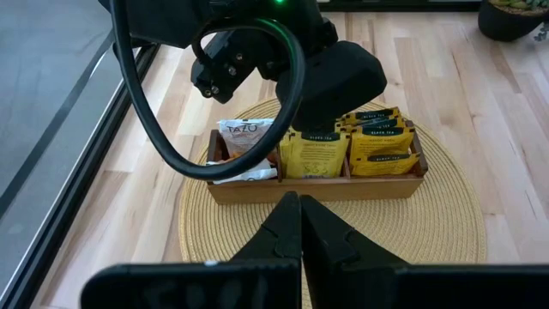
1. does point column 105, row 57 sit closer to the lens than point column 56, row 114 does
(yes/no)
No.
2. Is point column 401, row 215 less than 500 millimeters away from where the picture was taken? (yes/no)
Yes.
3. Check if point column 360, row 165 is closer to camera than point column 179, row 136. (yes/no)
Yes.
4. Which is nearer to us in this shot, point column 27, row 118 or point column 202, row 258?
point column 202, row 258
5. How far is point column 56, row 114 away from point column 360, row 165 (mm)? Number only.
2016
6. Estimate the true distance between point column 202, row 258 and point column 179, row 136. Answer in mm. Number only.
190
